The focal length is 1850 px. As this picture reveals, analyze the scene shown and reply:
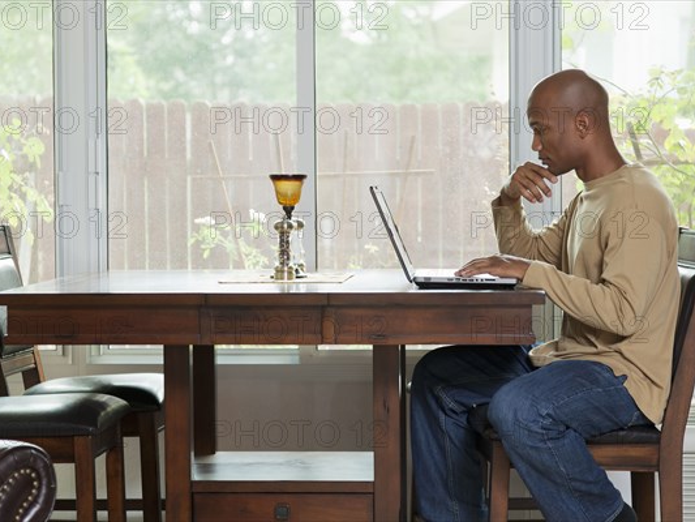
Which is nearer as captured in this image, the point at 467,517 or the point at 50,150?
the point at 467,517

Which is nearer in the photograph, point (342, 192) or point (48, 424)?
point (48, 424)

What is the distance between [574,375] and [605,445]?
0.17 m

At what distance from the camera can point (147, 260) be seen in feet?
19.8

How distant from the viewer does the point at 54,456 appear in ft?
14.2

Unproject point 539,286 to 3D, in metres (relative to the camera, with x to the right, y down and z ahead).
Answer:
(0.43, 0.06, 4.18)

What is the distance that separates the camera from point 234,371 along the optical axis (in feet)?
19.5

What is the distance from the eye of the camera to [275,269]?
4.88 meters

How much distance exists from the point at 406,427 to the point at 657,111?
4.10ft

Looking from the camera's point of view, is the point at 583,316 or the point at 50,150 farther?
the point at 50,150

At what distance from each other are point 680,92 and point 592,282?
1.51 meters

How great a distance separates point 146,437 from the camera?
16.6 ft

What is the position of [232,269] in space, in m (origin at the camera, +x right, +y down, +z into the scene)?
(-0.36, 0.03, 5.84)

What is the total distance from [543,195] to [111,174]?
1.59 meters

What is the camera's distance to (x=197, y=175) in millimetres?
5980

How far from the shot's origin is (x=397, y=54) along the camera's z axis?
5.86m

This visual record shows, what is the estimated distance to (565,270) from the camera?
4.90 meters

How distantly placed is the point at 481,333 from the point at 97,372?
2.22m

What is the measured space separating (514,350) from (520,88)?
4.06 ft

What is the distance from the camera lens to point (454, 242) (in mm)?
5947

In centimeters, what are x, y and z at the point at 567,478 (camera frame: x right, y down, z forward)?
(49, 48, 411)
